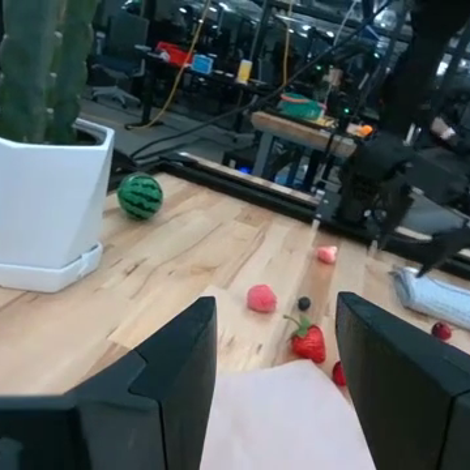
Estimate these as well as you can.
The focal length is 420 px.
To place the green ball at the white pot at x=29, y=188, the robot would have to move it horizontally to the left in the image.
versus the green ball, the white pot at x=29, y=188 in camera depth: closer
